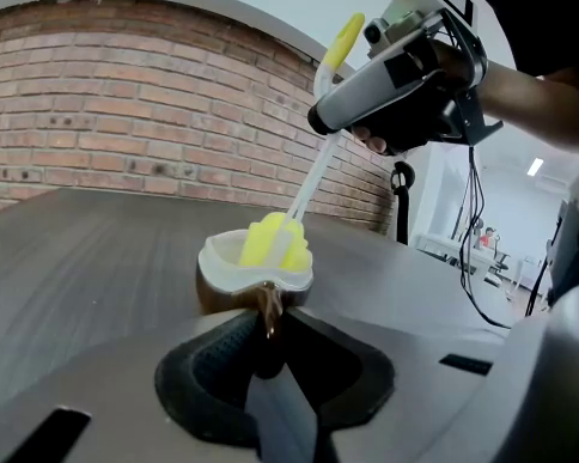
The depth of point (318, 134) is 75 centimeters.
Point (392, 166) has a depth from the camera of 117 centimeters.
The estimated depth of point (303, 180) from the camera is 79 centimeters.
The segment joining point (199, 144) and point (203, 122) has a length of 8 centimeters.
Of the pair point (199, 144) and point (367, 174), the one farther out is point (367, 174).
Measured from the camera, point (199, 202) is 54 centimeters away.
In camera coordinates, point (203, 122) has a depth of 49 centimeters.
